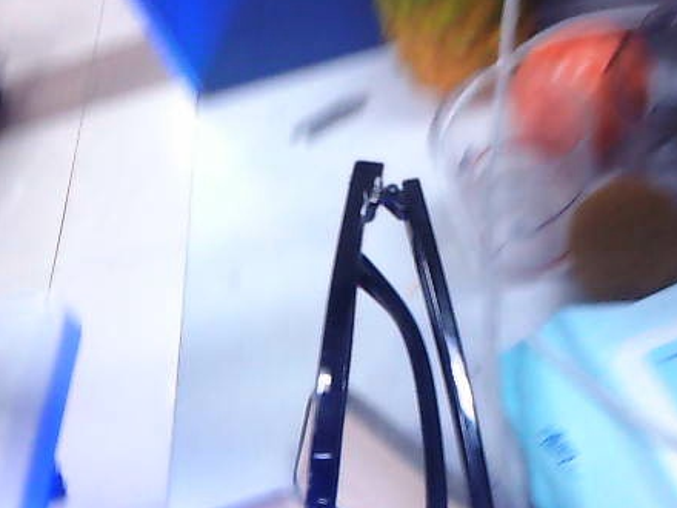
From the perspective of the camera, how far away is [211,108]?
567 millimetres

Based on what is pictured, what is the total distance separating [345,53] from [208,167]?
133 mm

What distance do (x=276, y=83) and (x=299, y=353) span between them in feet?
0.795

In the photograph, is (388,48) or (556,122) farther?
(388,48)

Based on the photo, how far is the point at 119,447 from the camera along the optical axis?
1.342 m

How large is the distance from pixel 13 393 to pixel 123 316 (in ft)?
3.698

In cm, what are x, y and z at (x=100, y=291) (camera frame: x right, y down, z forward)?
(-53.4, 8.6, 160.4)

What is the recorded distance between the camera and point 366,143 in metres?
0.495

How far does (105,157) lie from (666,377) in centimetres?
179.3

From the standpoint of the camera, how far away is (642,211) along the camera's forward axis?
1.031 feet

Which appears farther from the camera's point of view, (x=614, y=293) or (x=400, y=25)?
(x=400, y=25)

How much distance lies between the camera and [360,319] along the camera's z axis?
1.329 feet

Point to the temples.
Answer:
(470,428)

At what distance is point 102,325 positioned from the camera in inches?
60.66

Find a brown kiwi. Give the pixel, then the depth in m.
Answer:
[628, 233], 0.311 m

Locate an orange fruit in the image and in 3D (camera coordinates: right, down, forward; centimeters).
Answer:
(573, 82), at (12.0, -8.7, 35.7)

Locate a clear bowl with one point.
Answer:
(486, 151)

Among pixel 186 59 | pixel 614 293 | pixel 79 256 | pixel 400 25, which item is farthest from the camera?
pixel 79 256

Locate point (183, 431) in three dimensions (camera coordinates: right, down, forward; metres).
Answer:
(-0.087, 0.100, 0.394)

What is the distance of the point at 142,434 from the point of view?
1.343 meters

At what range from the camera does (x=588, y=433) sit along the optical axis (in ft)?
0.933
